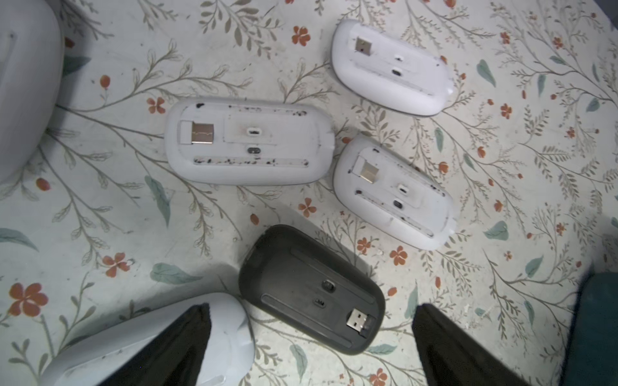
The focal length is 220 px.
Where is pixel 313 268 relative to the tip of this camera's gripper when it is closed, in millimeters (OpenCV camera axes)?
(3, -2, 51)

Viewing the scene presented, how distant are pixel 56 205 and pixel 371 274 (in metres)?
0.224

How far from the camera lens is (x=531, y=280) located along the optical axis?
231 mm

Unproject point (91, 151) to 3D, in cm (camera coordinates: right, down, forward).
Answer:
(-14.1, -2.4, 14.0)

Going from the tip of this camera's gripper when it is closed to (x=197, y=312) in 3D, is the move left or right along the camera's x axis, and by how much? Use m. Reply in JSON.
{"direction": "left", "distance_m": 0.046}

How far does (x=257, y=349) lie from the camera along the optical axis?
0.159 meters

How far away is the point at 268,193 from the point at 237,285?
0.067 meters

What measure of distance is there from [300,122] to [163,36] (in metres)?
0.115

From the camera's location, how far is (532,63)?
0.836 feet

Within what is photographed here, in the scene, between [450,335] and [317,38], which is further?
[317,38]

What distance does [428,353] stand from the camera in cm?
8.4

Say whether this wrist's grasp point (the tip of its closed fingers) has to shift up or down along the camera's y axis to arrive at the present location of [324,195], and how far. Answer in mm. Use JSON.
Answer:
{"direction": "up", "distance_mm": 48}

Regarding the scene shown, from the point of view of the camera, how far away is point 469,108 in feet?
0.740

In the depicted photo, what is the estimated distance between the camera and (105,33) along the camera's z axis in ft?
0.480

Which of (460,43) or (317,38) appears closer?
(317,38)

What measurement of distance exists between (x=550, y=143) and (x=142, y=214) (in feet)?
1.363

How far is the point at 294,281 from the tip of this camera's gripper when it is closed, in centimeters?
4.9

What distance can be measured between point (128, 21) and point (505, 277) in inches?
15.24

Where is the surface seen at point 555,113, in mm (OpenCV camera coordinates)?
(297, -89, 260)

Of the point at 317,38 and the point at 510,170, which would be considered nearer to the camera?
the point at 317,38

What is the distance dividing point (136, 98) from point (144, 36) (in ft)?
0.140

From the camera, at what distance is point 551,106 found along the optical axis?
0.848ft

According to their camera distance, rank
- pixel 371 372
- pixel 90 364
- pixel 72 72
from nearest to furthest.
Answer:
pixel 90 364
pixel 72 72
pixel 371 372

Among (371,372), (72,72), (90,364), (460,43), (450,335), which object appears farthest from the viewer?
(460,43)

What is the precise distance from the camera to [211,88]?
6.38 inches

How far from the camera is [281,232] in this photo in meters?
0.146

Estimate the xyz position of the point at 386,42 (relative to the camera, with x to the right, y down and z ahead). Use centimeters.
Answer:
(6.2, -11.3, 17.5)
